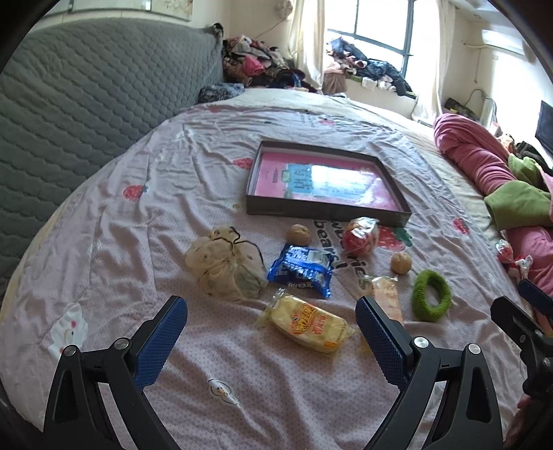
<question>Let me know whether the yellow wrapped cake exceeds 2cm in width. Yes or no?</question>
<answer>Yes</answer>
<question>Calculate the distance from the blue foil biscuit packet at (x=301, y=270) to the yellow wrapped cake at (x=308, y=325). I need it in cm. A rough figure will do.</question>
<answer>Around 7cm</answer>
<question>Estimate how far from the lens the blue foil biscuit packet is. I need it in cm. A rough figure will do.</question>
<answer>Around 25cm</answer>
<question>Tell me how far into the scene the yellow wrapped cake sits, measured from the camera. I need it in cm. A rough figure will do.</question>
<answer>Around 20cm</answer>
